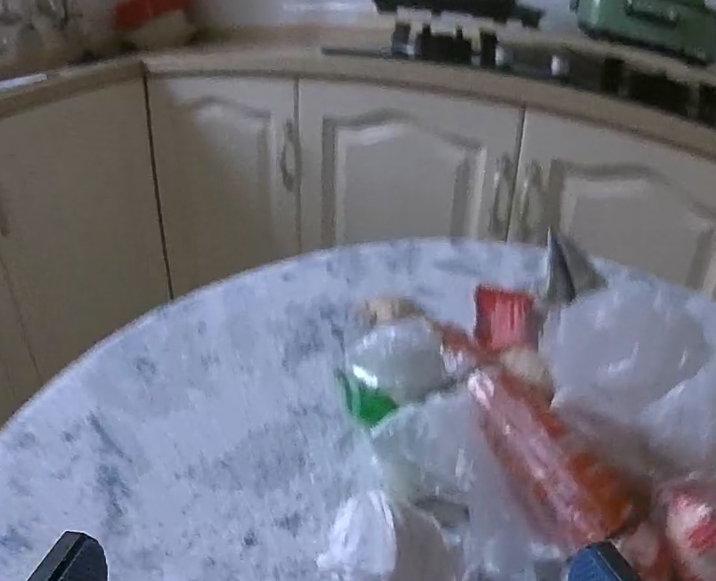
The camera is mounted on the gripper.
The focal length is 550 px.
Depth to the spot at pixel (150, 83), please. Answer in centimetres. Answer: The camera is 111.3 centimetres from the spot at pixel (150, 83).
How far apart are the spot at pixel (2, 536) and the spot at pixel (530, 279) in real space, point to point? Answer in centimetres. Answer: Close to 37.6 centimetres.
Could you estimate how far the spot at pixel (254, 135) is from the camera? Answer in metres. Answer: Close to 1.056 metres.
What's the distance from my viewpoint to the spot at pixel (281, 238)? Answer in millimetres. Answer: 1129 millimetres.
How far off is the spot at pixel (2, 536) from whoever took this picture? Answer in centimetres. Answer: The camera is 19.3 centimetres from the spot at pixel (2, 536).
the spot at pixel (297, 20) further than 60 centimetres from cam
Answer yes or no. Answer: Yes.
